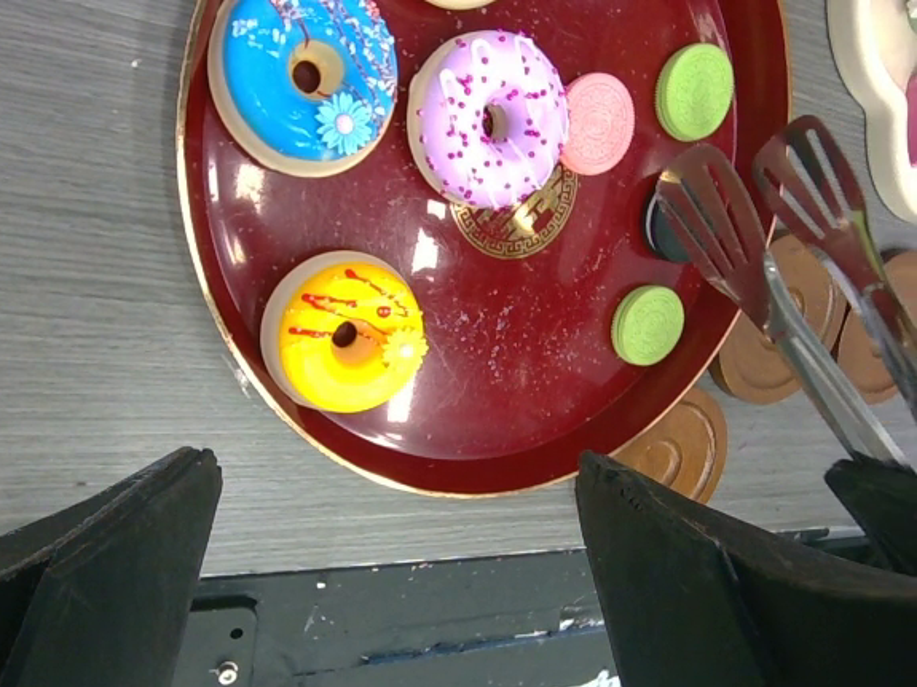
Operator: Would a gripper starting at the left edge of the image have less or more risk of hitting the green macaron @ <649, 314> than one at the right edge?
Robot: less
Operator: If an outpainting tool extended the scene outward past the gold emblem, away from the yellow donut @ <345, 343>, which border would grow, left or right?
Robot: right
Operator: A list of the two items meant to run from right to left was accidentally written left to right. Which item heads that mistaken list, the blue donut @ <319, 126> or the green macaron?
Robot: the blue donut
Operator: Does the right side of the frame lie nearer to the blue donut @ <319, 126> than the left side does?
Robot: no
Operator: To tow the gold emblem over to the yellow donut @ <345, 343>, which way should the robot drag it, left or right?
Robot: left
